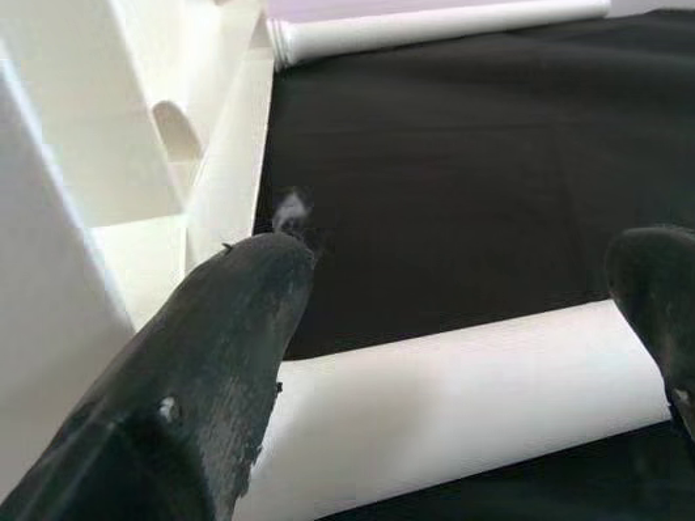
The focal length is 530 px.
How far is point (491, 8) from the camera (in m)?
0.587
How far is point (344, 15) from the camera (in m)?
0.652
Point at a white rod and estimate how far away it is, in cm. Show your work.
Pixel: (382, 422)
Edges: (427, 336), (454, 478)
Span in the image = sqrt((454 - 427)^2 + (478 - 336)^2) = 145 px
Real span ≈ 4.0 cm
Depth = focal length * real span / span in the image = 530 * 4.0 / 145 = 14.6 cm
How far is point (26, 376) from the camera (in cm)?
8.8
